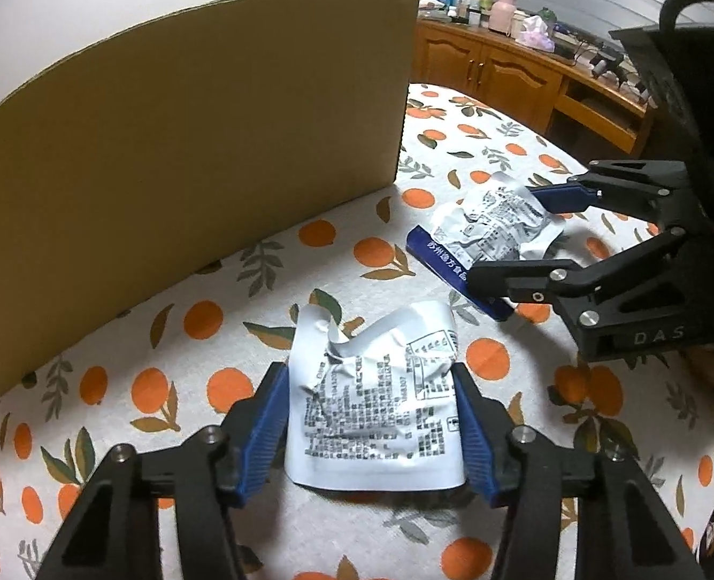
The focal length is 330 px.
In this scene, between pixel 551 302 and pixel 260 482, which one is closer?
pixel 260 482

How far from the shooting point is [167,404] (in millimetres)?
116

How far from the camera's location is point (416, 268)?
164 millimetres

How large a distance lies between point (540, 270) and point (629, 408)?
0.296 ft

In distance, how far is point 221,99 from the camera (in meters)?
0.10

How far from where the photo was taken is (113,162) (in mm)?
90

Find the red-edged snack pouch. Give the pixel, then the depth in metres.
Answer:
(373,405), 0.102 metres

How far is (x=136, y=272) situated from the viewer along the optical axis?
0.13m

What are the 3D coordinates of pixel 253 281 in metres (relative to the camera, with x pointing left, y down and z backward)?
(0.051, -0.004, -0.156)

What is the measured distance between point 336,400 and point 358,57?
140mm

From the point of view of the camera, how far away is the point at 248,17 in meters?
0.08

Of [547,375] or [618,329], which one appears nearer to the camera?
[618,329]

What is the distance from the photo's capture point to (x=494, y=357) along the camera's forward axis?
0.439 feet

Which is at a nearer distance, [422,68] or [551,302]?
[551,302]

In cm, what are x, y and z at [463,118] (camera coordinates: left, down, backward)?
(-10.5, -17.2, -28.4)

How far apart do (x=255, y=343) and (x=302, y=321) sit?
0.03 m

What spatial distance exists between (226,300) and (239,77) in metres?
0.10

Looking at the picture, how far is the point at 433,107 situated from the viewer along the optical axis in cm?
29.8
